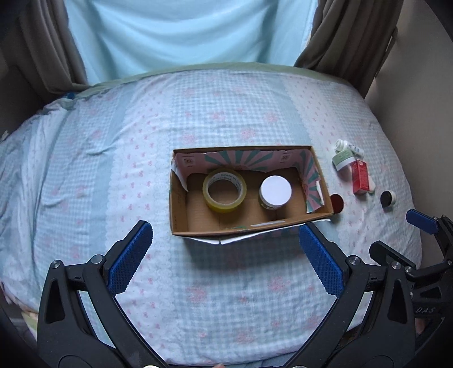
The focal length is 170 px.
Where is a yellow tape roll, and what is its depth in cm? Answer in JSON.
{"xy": [220, 174], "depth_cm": 39.6}
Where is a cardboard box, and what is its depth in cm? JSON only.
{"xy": [192, 219], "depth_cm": 37.5}
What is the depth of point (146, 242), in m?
0.10
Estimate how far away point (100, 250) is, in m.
0.32
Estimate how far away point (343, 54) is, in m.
0.59
